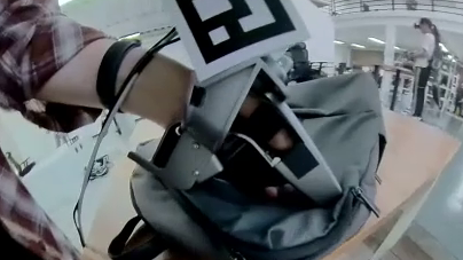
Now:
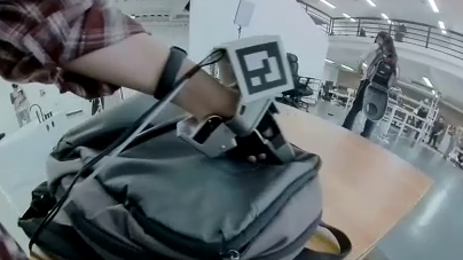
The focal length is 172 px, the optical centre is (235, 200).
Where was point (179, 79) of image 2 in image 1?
moved
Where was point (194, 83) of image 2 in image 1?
moved
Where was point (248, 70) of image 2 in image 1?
moved
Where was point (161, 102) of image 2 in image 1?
moved
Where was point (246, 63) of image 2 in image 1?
moved
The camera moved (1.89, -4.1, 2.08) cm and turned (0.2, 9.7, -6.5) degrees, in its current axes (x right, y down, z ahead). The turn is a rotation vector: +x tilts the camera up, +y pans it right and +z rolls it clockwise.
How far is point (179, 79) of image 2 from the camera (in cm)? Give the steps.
In image 1: it moved, so can't triangulate
Depth by eye ≈ 16.6 cm
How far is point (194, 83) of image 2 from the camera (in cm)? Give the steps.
In image 1: it moved, so can't triangulate
Depth by eye ≈ 17.3 cm
